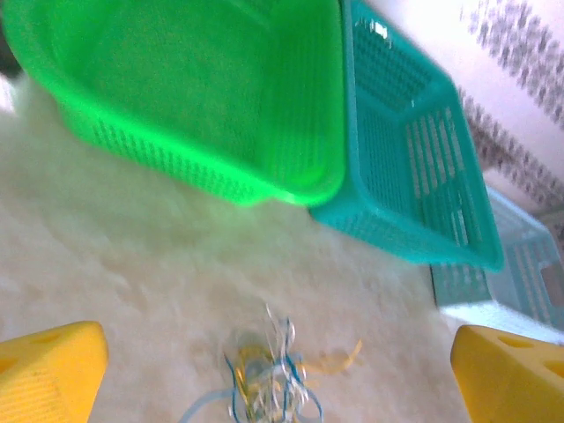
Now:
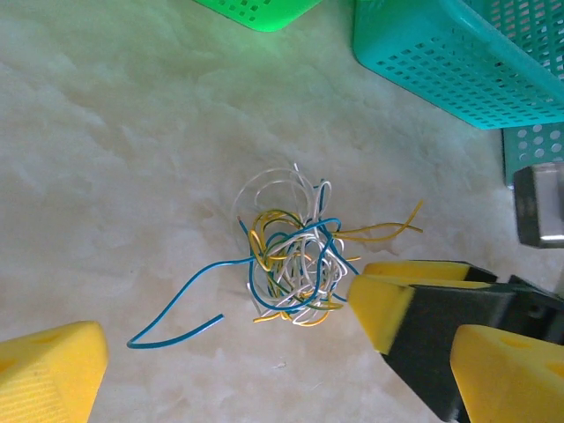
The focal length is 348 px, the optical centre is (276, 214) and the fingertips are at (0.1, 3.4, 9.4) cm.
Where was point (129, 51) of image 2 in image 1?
[148, 228]
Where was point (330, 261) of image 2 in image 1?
[294, 390]
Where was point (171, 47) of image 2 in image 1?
[177, 222]
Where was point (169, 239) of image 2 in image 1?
[169, 373]
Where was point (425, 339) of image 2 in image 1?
out of view
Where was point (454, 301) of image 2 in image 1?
out of view
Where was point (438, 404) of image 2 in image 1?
out of view
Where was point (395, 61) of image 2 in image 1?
[340, 222]
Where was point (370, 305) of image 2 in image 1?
out of view
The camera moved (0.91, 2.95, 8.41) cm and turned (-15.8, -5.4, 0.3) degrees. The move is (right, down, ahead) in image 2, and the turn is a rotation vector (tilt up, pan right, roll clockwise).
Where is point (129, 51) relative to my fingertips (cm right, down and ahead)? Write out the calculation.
In image 1: (148, 228)
Lens distortion: small
Without the rotation = (148, 228) rotated by (15.8, 5.4, -0.3) degrees = (181, 132)
Shift in y = 132 - 51 = 81 px
Pixels from centre = 132 - 214 = -82 px
Depth = (focal length · move down - pixels from centre · move ahead) / shift = (348 · 2.95 - (-82) · 8.41) / 81 = (1026.6 - (-689.62)) / 81 = 1716.22 / 81 = 21.2 cm
Right of the camera = (x - centre x) · depth / focal length = (129 - 276) · 21.2 / 348 = -9.0 cm
Down from the camera = (y - centre y) · depth / focal length = (51 - 214) · 21.2 / 348 = -9.9 cm
From the fingertips = (right, down, depth) - fingertips = (-9.0, -9.9, 21.2) - (0.1, 3.4, 9.4) = (-9.1, -13.3, 11.8) cm
Would the fingertips close on that exact spot? no
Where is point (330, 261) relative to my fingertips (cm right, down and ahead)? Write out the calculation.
In image 1: (294, 390)
Lens distortion: small, but the point shifts too little to triangulate reliably
Depth ≈ 23.7 cm
Right of the camera = (x - centre x) · depth / focal length = (330 - 276) · 23.7 / 348 = 3.7 cm
Down from the camera = (y - centre y) · depth / focal length = (261 - 214) · 23.7 / 348 = 3.2 cm
From the fingertips = (right, down, depth) - fingertips = (3.7, 3.2, 23.7) - (0.1, 3.4, 9.4) = (3.6, -0.2, 14.3) cm
Would the fingertips close on that exact spot? no
